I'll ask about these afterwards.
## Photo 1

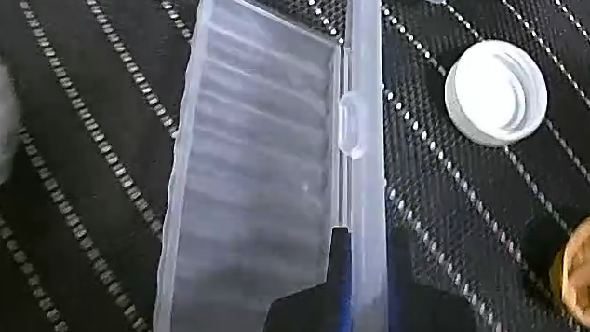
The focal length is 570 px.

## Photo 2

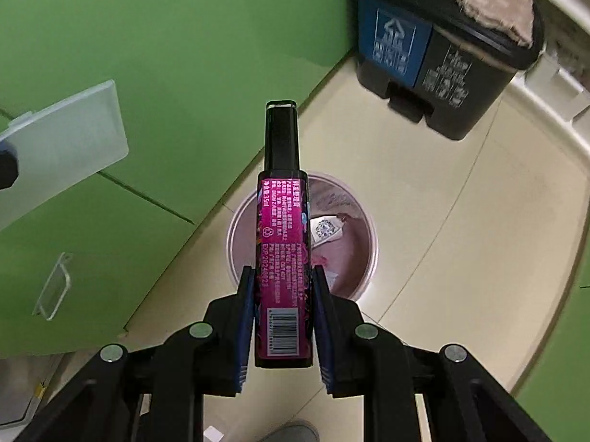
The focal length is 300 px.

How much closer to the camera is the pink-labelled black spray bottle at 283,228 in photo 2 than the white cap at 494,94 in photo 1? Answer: 0.059 m.
